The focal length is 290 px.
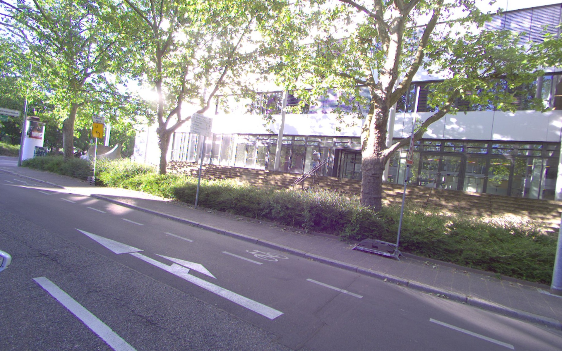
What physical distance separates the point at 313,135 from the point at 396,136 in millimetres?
6400

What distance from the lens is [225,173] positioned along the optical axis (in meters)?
21.4

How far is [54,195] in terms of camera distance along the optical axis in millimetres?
10736

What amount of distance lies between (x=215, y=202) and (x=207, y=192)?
86 cm

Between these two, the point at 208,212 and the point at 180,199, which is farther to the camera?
the point at 180,199

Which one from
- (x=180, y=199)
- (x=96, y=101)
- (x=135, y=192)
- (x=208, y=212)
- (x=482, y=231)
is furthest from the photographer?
(x=96, y=101)

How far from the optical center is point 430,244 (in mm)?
7254

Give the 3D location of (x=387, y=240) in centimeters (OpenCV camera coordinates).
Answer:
(280, 147, 773)

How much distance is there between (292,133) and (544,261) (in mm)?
19566

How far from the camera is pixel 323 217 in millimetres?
8746

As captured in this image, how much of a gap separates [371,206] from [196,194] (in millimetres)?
7055

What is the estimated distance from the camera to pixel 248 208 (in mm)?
10308

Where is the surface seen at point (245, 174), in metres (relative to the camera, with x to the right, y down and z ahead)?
(-2.62, -0.62, 20.37)

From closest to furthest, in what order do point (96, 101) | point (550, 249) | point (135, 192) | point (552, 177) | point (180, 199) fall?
point (550, 249), point (180, 199), point (135, 192), point (552, 177), point (96, 101)

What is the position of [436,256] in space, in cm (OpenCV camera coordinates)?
(383, 174, 718)

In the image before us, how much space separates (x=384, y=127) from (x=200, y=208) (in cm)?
736

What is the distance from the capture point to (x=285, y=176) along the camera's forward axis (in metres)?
19.0

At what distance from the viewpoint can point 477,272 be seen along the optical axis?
6.59 metres

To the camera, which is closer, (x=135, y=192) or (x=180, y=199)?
(x=180, y=199)

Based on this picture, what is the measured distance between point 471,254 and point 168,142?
1308 cm

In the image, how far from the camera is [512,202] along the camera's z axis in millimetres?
13056

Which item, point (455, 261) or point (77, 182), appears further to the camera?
point (77, 182)

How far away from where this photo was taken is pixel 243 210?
10.5m
